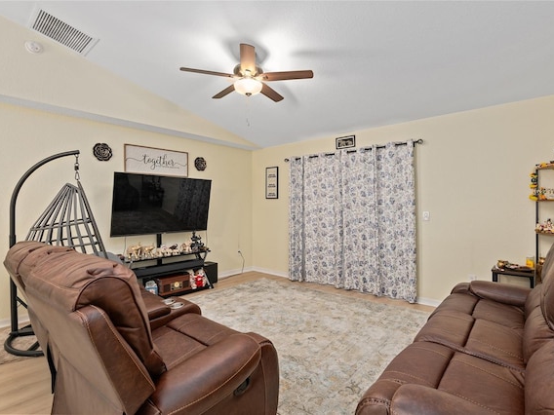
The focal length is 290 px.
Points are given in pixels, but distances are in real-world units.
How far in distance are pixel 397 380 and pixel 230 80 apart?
11.1ft

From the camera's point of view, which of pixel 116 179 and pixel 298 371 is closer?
pixel 298 371

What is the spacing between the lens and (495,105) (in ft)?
10.8

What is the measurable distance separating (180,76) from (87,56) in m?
1.08

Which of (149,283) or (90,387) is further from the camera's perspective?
(149,283)

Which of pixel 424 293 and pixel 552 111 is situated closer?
pixel 552 111

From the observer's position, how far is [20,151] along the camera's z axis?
11.2 ft

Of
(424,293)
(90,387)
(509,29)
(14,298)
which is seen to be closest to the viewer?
(90,387)

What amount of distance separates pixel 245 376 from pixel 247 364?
0.04 metres

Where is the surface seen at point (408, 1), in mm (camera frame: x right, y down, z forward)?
(966, -1516, 2097)

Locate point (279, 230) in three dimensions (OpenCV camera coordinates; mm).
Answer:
(53, 443, 5571)

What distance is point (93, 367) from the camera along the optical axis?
968mm

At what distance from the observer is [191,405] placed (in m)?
1.03

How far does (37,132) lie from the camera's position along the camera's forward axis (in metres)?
3.53

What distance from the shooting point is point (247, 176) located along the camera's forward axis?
591 centimetres

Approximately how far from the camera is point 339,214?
4622 mm

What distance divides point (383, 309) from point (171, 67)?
154 inches

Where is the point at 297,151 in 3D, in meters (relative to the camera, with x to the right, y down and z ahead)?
(0.39, -1.02, 5.25)

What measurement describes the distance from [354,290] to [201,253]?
104 inches

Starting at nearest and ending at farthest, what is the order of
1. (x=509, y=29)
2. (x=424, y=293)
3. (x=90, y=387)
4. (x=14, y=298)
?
1. (x=90, y=387)
2. (x=509, y=29)
3. (x=14, y=298)
4. (x=424, y=293)

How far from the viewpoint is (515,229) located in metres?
3.18

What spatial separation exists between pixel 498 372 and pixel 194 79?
391 cm

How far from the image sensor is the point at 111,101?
152 inches
